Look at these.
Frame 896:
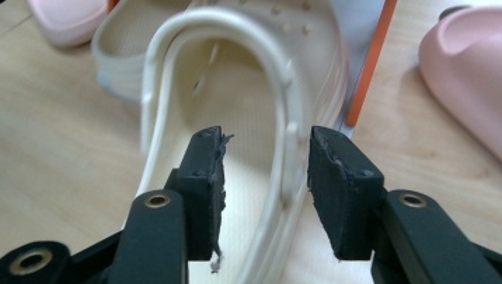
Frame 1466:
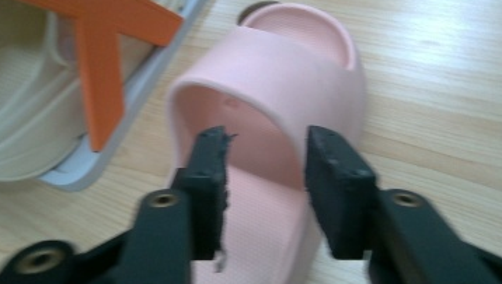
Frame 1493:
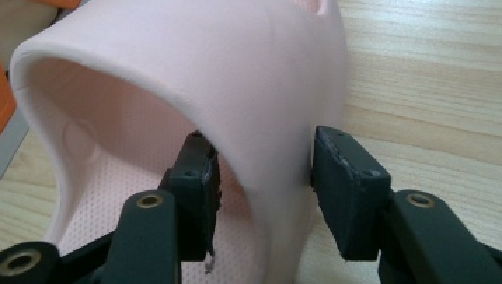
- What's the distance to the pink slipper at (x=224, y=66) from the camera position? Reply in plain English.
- Maybe 2.8 inches.
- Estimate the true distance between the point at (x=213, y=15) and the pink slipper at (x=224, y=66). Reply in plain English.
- My estimate is 0.7 inches.
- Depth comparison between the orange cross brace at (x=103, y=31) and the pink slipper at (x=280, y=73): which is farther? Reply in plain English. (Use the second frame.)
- The orange cross brace is the farther one.
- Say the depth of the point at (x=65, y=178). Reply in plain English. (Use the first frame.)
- 9.5 inches or so.
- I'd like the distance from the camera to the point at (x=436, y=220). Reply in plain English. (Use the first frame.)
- 2.5 inches or so.
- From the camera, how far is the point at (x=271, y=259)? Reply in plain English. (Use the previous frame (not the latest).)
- Roughly 6.9 inches.
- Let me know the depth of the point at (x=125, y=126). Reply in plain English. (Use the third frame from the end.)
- Maybe 10.4 inches.
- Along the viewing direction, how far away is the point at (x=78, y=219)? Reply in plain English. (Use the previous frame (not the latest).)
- Depth: 8.2 inches.
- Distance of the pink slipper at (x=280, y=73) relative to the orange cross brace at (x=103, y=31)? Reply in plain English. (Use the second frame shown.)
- Around 5.0 inches.
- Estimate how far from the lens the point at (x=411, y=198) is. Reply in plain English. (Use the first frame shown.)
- Approximately 2.9 inches.
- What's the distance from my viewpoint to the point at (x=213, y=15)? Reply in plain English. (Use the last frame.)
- Roughly 3.1 inches.
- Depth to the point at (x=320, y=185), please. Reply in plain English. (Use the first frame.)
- The camera is 3.7 inches from the point at (x=320, y=185).
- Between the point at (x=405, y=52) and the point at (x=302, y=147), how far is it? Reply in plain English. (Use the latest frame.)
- 3.9 inches
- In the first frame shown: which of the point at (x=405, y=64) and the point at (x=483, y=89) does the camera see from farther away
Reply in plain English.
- the point at (x=405, y=64)
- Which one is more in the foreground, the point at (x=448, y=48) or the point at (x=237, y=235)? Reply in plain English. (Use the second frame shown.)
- Closer: the point at (x=237, y=235)
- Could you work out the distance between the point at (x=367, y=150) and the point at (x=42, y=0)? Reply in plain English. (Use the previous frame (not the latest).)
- That's roughly 8.1 inches.
